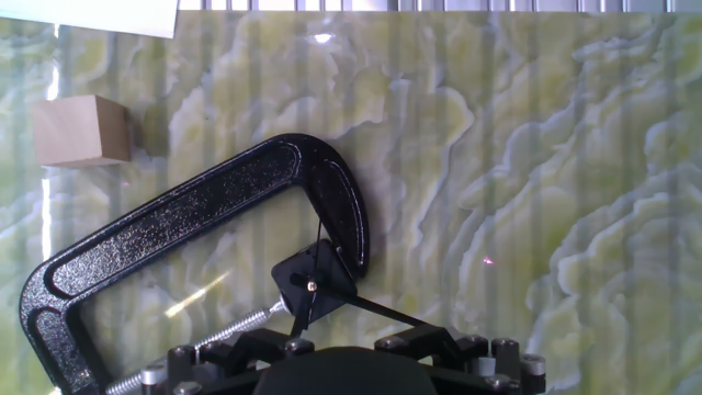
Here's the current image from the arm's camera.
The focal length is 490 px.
Report the depth value at point 115,259.
Answer:
The distance from the camera to point 115,259 comes out to 39.6 cm.
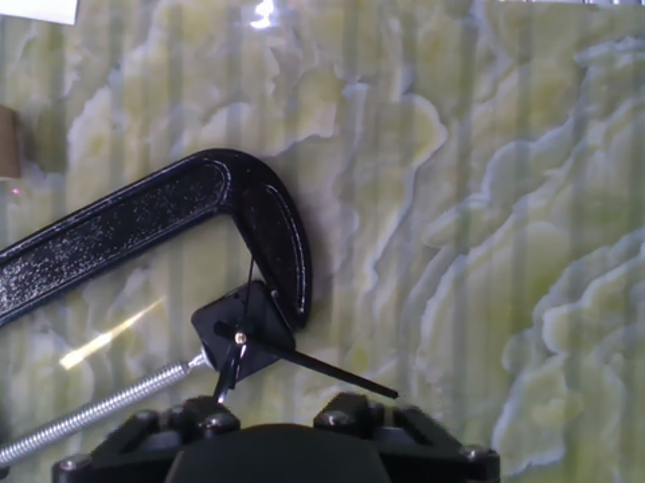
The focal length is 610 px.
Report the depth value at point 487,220.
Answer:
The distance from the camera to point 487,220 comes out to 42.0 cm.
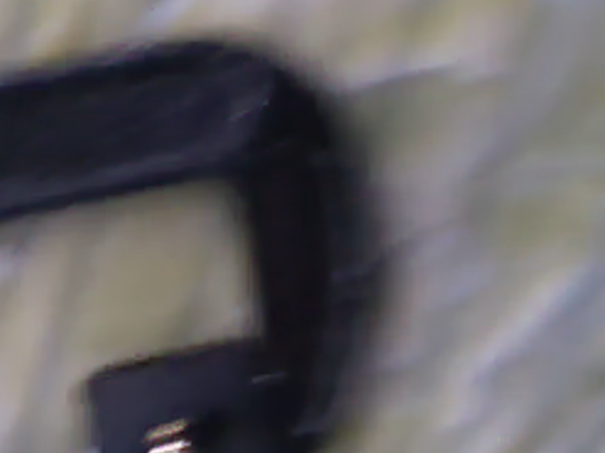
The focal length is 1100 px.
Report the depth value at point 483,344.
Answer:
The distance from the camera to point 483,344 comes out to 38.0 cm.
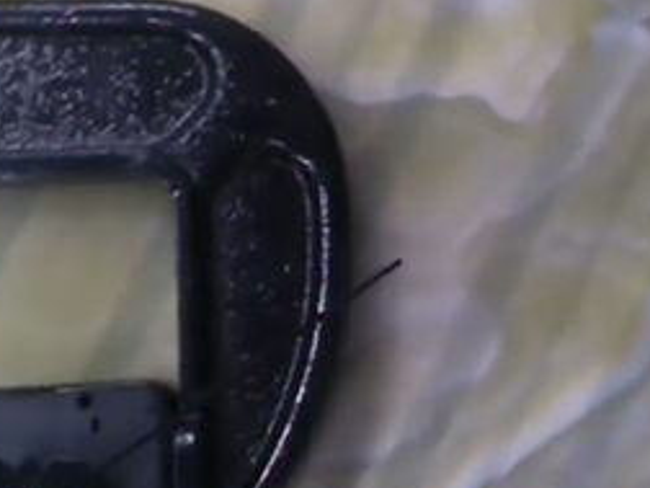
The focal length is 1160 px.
Report the depth value at point 460,109.
Answer:
The distance from the camera to point 460,109 comes out to 29.4 cm.
